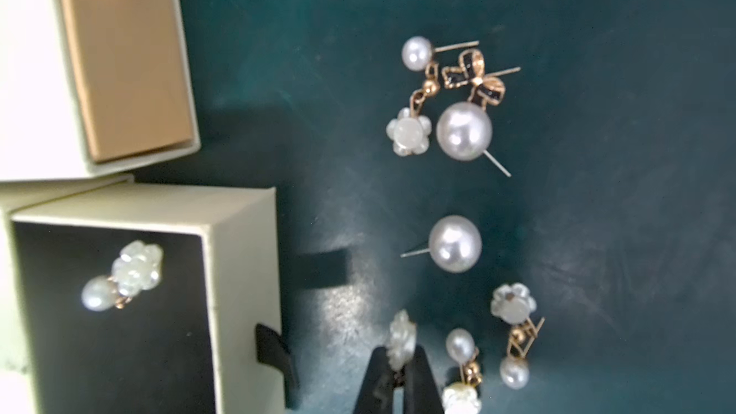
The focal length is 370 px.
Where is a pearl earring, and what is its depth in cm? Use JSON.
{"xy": [138, 263], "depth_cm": 9.1}
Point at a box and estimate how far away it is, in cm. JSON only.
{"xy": [20, 71], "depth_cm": 8.0}
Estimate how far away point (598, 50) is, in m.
0.10
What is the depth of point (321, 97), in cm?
10.8
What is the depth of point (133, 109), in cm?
9.2
